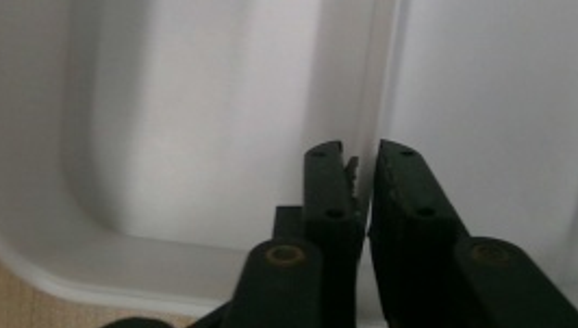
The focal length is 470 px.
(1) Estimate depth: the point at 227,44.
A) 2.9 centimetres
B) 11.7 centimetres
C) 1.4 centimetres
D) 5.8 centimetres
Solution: B
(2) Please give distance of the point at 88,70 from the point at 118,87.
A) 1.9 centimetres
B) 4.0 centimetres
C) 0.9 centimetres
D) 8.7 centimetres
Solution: C
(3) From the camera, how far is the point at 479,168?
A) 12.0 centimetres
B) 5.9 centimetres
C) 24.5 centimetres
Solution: A
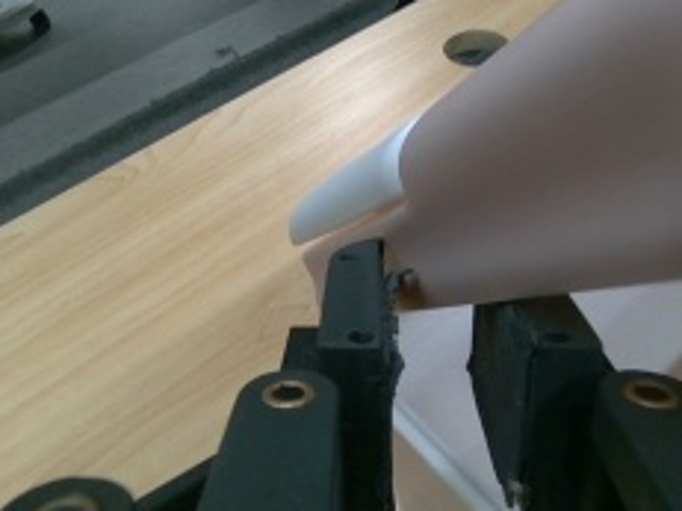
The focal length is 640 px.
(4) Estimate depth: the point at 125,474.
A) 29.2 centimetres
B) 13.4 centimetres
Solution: A
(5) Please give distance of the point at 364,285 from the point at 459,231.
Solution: 1.5 centimetres.
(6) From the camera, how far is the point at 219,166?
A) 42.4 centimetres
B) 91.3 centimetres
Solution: A
